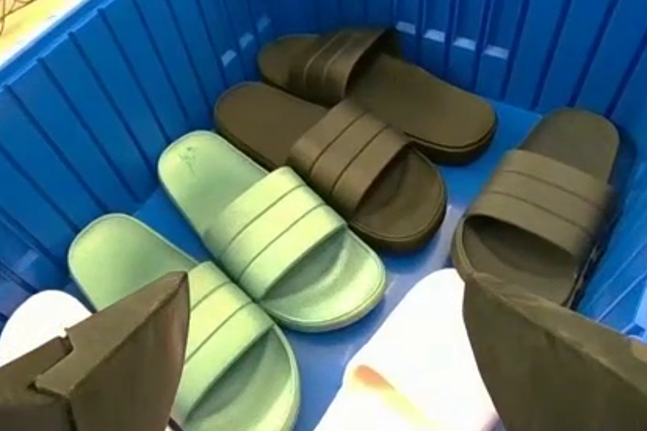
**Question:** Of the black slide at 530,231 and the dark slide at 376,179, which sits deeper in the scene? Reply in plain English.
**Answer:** Checking the black slide at 530,231 against the dark slide at 376,179, the farther from the camera turns out to be the dark slide.

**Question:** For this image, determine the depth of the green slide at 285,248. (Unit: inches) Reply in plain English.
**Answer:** Along the camera's viewing axis, the green slide at 285,248 is 15.5 in out.

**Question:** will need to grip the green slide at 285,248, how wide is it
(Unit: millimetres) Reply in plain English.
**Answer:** A grasp on the green slide at 285,248 requires a jaw opening of about 94 mm.

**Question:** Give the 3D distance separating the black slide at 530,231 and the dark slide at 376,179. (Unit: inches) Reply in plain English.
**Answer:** Taking depth into account, the black slide at 530,231 and the dark slide at 376,179 are 5.1 in apart.

